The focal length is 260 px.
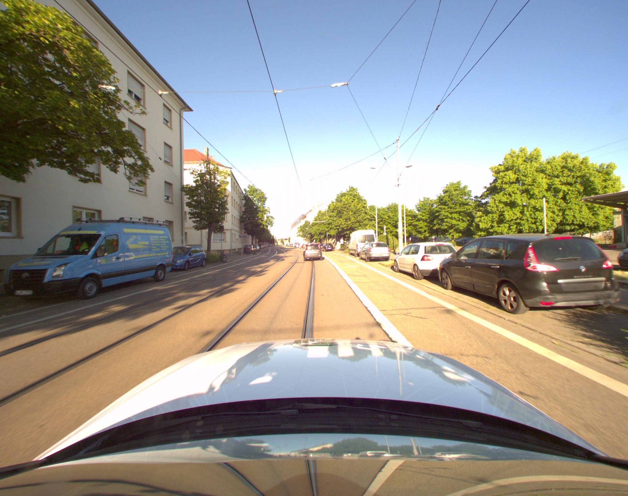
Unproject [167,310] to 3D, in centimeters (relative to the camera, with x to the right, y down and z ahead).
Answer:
(-355, 149, 618)

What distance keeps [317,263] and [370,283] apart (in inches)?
364

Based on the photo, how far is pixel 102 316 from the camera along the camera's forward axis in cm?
584

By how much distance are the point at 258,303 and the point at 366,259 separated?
1375 cm

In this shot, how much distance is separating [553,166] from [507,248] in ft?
134

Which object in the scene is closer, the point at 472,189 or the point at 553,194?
the point at 553,194

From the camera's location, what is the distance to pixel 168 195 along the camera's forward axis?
21.5 meters

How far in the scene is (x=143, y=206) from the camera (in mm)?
18042

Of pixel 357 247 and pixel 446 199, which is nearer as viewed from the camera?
pixel 357 247

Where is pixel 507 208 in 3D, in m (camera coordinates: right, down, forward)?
(26.54, -5.43, 35.33)

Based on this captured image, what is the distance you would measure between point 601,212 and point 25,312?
157 ft

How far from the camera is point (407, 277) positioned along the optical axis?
1090cm

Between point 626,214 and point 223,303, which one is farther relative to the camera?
point 626,214

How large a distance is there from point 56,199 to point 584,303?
19.3 metres

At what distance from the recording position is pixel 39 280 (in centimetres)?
724

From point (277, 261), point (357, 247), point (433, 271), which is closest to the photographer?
point (433, 271)

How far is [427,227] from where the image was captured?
175 feet

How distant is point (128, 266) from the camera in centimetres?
975

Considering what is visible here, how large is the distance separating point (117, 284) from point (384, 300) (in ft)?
30.9

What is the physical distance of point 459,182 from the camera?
46408mm

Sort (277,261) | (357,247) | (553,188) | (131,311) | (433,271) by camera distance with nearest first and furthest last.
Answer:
(131,311)
(433,271)
(277,261)
(357,247)
(553,188)

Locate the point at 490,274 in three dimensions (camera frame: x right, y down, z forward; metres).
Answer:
(4.06, 0.60, 5.98)

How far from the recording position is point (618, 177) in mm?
29700
